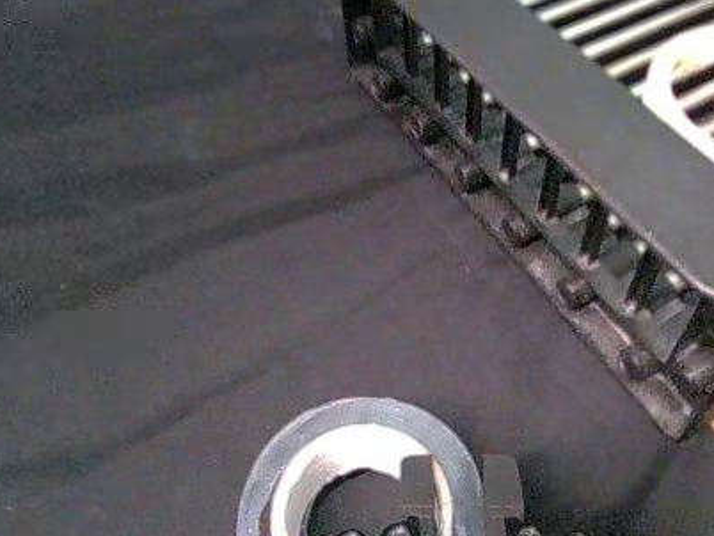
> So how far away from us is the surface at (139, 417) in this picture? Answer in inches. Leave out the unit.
9.2
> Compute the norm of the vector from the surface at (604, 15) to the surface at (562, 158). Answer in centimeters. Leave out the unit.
19.3
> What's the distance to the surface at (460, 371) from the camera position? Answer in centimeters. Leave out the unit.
23.0
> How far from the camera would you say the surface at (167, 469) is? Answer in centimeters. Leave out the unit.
22.2
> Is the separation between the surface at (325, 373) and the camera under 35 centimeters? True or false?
true
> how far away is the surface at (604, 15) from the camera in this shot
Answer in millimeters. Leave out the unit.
320
